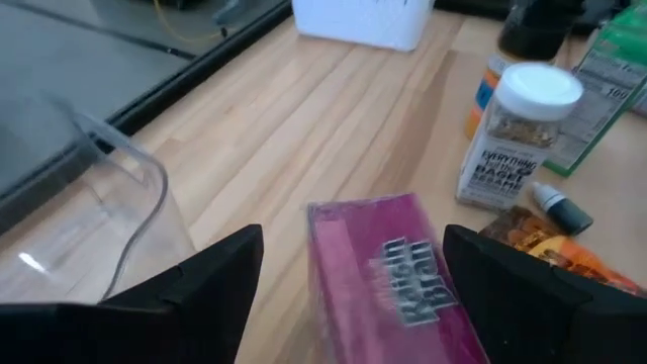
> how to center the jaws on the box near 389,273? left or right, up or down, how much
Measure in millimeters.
Right 11 mm, down 10 mm.
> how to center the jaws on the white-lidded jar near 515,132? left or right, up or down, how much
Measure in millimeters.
Right 109 mm, up 17 mm.
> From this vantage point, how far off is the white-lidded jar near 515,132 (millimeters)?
205 mm.
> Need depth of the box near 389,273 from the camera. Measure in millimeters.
110 mm.
